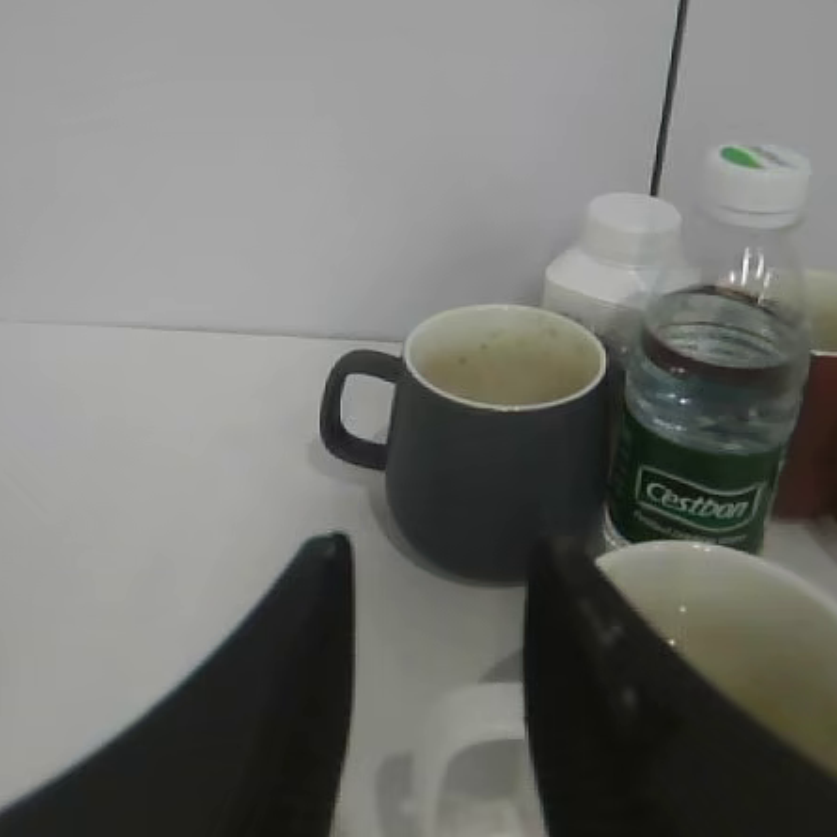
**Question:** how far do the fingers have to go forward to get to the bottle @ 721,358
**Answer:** Around 7.2 in to go.

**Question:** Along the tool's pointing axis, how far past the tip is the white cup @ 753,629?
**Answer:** Looks like 4.6 in.

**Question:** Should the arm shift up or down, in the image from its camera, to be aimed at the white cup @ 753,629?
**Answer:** Go down to aim at the white cup @ 753,629.

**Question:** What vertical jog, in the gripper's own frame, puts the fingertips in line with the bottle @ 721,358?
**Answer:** In gripper coordinates, the vertical correction needed to align with the bottle @ 721,358 is 1.4 in down.

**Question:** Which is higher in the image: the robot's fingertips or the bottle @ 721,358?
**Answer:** In the image, the bottle @ 721,358 appears higher than the robot's fingertips.

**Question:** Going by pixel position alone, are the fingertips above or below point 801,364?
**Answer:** In the photo, the fingertips are below point 801,364.

